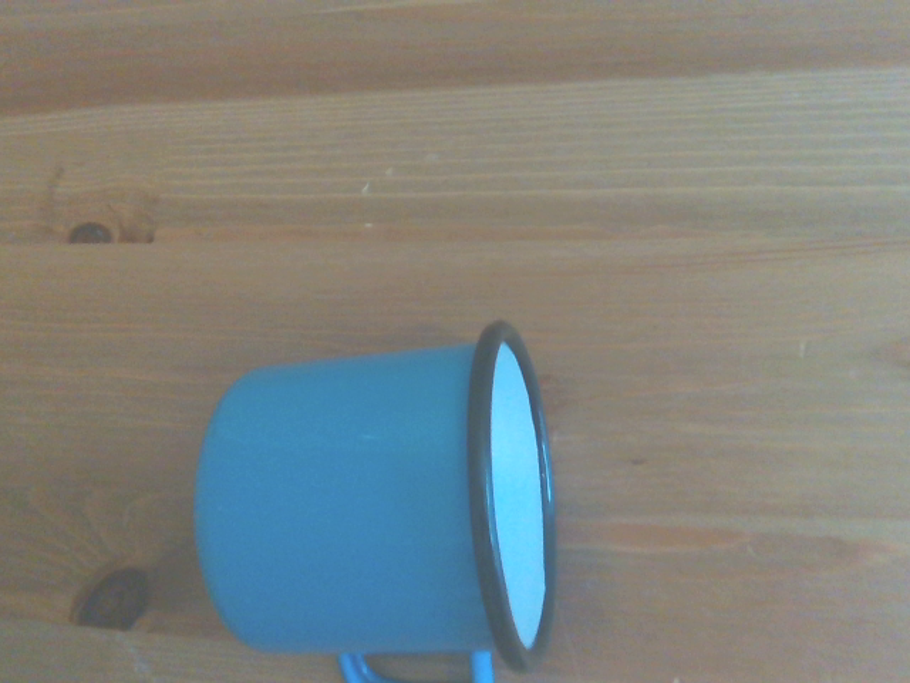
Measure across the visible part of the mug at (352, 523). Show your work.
Physical size ≈ 10.5 cm
Edge pixels: (198, 548), (553, 492)
Size in pixels = sqrt((553 - 198)^2 + (548 - 492)^2) = 359 px
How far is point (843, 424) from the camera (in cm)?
26.3
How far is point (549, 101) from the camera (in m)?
0.307
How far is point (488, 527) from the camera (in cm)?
19.6
